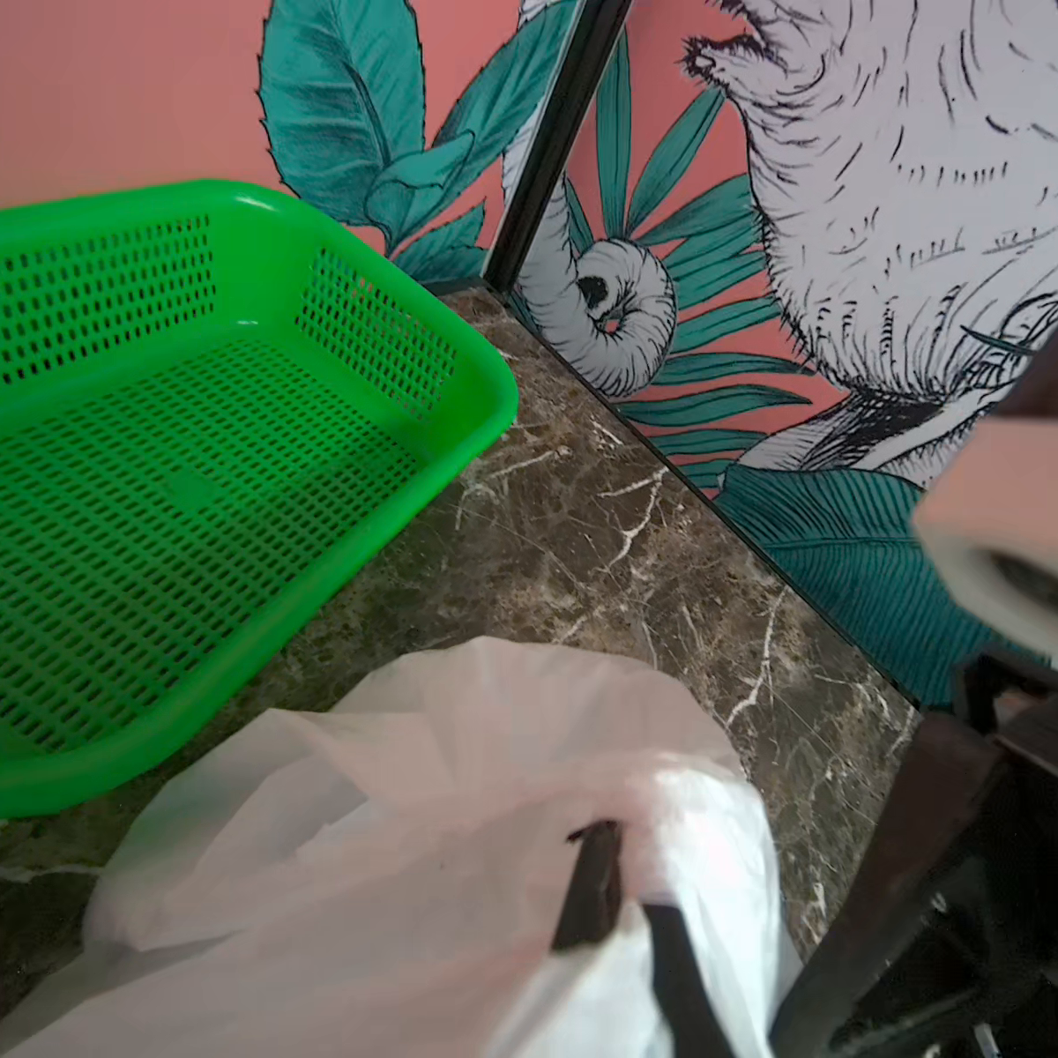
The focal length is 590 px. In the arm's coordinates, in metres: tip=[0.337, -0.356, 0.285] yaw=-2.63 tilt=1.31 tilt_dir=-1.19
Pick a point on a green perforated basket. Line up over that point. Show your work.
Green perforated basket: at (98, 459)
Spot straight below the gripper: (331, 1057)
Error right in the image ≈ -0.221 m
Error up in the image ≈ 0.248 m
Image right, in the arm's axes = (cos(yaw), sin(yaw)) = (cos(-2.63), sin(-2.63)) = (-0.872, -0.490)
Image up, in the arm's axes = (-sin(yaw), cos(yaw)) = (0.490, -0.872)
Move = error right × image right + error up × image up = -0.221 × (-0.872, -0.490) + 0.248 × (0.490, -0.872) = (0.314, -0.108) m
New position = tip + move = (0.337, -0.356) + (0.314, -0.108) = (0.651, -0.464) m
Distance to move = √(0.314² + (-0.108)²) = 0.332 m
Lined up before moving (within 0.02 m)? 0.332 ≥ 0.02, so no
